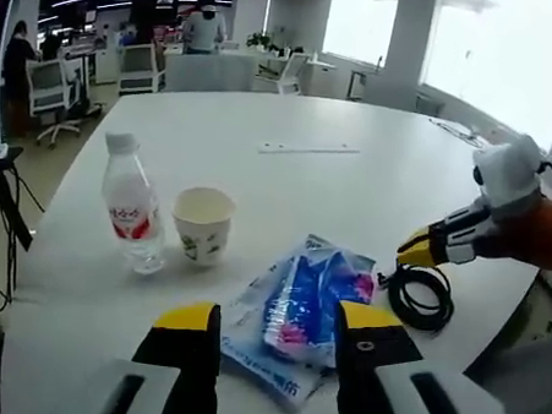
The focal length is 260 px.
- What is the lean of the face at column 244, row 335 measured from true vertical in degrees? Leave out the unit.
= 83
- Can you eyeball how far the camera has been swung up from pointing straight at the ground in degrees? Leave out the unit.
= 53
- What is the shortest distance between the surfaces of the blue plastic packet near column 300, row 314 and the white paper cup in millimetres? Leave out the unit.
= 68
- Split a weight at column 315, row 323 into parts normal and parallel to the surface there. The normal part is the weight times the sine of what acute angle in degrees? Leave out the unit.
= 77
